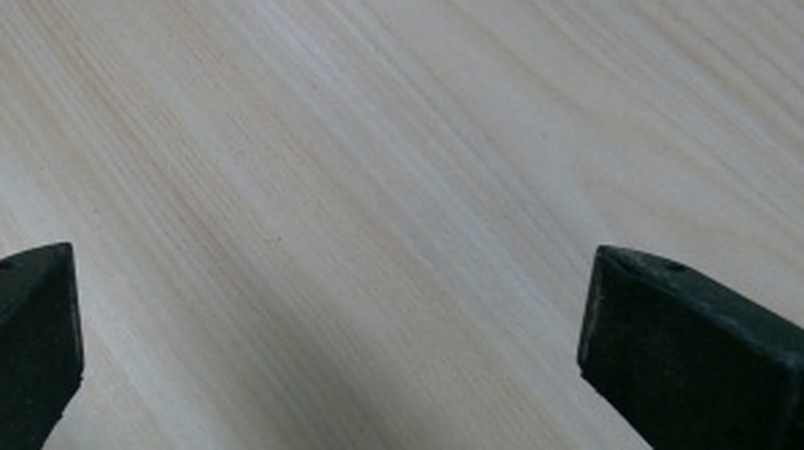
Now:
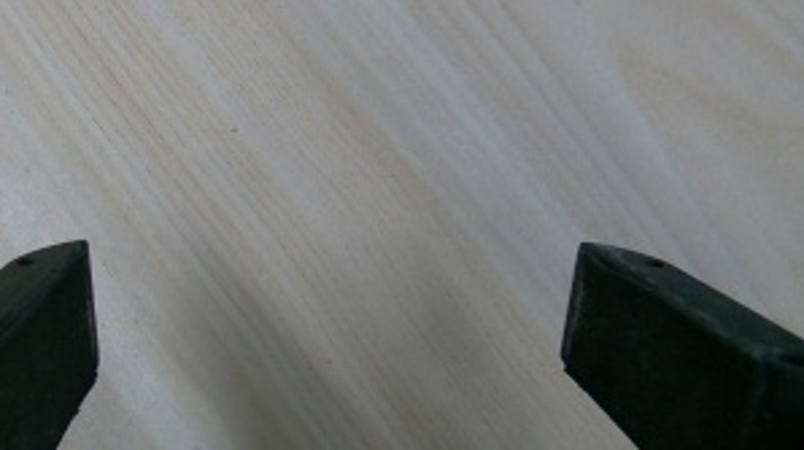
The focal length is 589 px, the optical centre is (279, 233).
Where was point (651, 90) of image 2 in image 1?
[609, 202]
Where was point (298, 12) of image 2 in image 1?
[327, 146]
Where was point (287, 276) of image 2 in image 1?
[324, 357]
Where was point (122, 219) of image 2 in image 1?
[189, 312]
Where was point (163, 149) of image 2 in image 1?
[221, 255]
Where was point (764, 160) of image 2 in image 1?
[705, 256]
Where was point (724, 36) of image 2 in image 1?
[662, 160]
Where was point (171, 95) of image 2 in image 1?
[227, 212]
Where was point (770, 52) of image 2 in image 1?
[699, 172]
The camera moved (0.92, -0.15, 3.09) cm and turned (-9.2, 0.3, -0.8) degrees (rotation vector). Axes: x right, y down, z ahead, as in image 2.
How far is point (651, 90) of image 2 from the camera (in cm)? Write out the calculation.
Same point in image 1: (609, 202)
Lens distortion: small
Corrected for the turn = (609, 202) rotated by (9.2, -0.3, 0.8) degrees = (613, 110)
Disparity in x = 613 - 651 = -38 px
Pixels from centre = 613 - 279 = 334 px
Depth = (focal length * move right - pixels from centre * move ahead) / disparity = (589 * 0.92 - 334 * 3.09) / (-38) = (541.88 - 1032.06) / (-38) = -490.18 / (-38) = 12.9 cm
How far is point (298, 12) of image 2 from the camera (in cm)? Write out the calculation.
Same point in image 1: (327, 146)
Lens distortion: small
Corrected for the turn = (327, 146) rotated by (9.2, -0.3, 0.8) degrees = (328, 47)
Disparity in y = 47 - 12 = 35 px
Pixels from centre = 47 - 233 = -186 px
Depth = (focal length * move down - pixels from centre * move ahead) / disparity = (589 * (-0.15) - (-186) * 3.09) / 35 = (-88.35 - (-574.74)) / 35 = 486.39 / 35 = 13.9 cm
